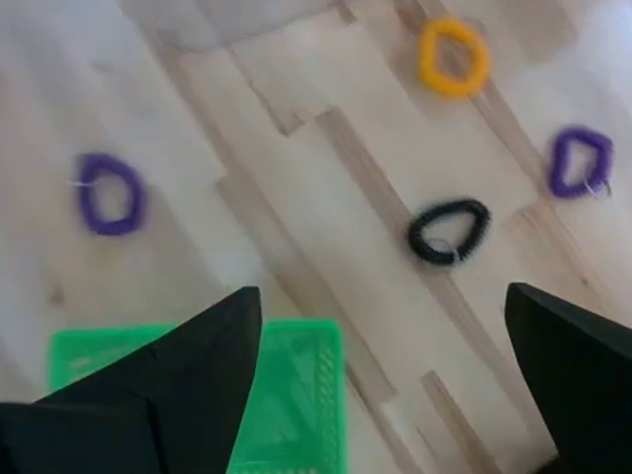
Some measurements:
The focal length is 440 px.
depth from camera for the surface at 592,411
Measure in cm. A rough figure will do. 7
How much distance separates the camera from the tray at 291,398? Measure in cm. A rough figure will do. 29
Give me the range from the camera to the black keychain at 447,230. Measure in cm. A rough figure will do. 29
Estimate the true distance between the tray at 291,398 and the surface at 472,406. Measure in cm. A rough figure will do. 12
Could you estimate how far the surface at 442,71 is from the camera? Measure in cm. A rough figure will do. 29
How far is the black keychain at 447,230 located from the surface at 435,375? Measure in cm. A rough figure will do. 10
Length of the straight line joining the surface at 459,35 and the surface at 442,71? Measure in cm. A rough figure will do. 3
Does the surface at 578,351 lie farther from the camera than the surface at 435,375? Nope.
